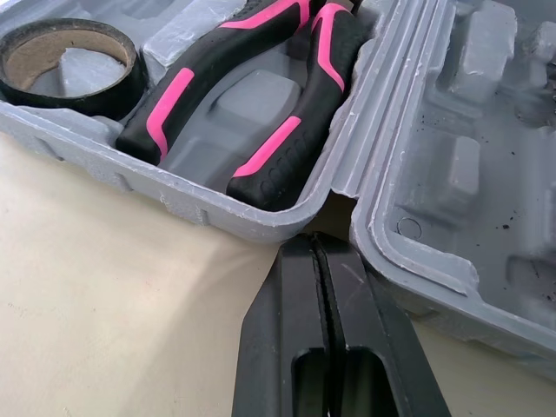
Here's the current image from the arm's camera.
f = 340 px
Input: Tell me how far into the scene the spot at pixel (172, 165) sits, measured from the camera. Report lengths in mm.
Output: About 102 millimetres.
Input: Tell me how far into the scene the spot at pixel (126, 223) sits, measured from the camera. Report lengths in mm.
Output: About 100 millimetres.
Input: Tell me how far into the scene the spot at pixel (347, 100) sits, measured from the camera. Report lengths in mm.
Output: About 108 millimetres.
Input: Tell me how far into the scene the spot at pixel (76, 83) sits, measured from the camera. Report lengths in mm.
Output: About 104 millimetres.
Input: Tell me how far into the scene the spot at pixel (433, 199) sits, measured from the camera. Report lengths in mm.
Output: About 107 millimetres.
Input: Tell me how far into the scene the spot at pixel (28, 66) sits, measured from the camera. Report lengths in mm.
Output: About 105 millimetres.
Input: Camera-to-spot at pixel (141, 370) range? Report lengths in mm.
Output: About 82 millimetres.
